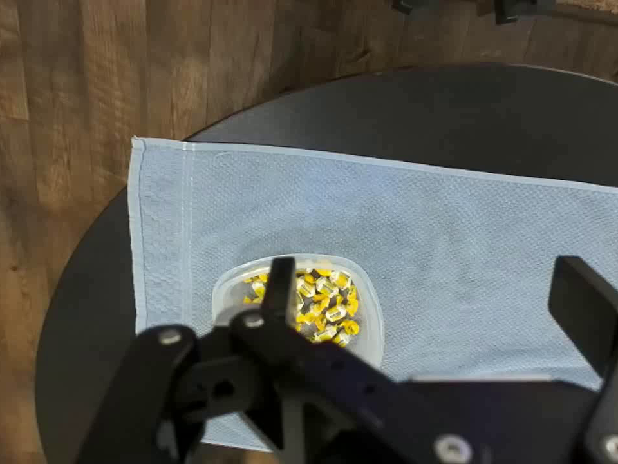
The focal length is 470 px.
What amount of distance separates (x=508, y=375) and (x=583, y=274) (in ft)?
1.598

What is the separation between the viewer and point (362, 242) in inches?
19.85

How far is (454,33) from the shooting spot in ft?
3.965

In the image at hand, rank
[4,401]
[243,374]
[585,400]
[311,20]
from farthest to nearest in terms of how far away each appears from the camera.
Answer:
[4,401]
[311,20]
[243,374]
[585,400]

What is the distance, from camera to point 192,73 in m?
1.307

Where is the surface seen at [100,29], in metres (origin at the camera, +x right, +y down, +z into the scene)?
(-0.545, -0.531, 1.282)

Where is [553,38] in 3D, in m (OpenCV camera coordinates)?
(0.634, -0.501, 1.188)

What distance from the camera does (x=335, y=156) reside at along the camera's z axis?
18.87 inches

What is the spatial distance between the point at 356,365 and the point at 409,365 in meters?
0.501

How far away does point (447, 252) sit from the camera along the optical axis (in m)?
0.505

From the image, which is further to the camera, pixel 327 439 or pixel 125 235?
pixel 125 235

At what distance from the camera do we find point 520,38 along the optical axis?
119.6cm

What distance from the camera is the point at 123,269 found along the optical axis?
54.7cm

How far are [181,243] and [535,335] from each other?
42.1 centimetres

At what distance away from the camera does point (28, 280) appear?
1.604 m

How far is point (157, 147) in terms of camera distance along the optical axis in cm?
48.9

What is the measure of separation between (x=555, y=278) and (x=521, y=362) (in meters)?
0.462

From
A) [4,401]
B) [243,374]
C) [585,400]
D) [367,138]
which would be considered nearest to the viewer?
[585,400]

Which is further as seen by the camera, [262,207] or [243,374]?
[262,207]

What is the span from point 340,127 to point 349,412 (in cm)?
41.4

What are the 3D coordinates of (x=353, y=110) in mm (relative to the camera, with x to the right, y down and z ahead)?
(44, -120, 464)

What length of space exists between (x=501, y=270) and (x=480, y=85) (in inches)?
7.92

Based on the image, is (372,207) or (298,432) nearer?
(298,432)
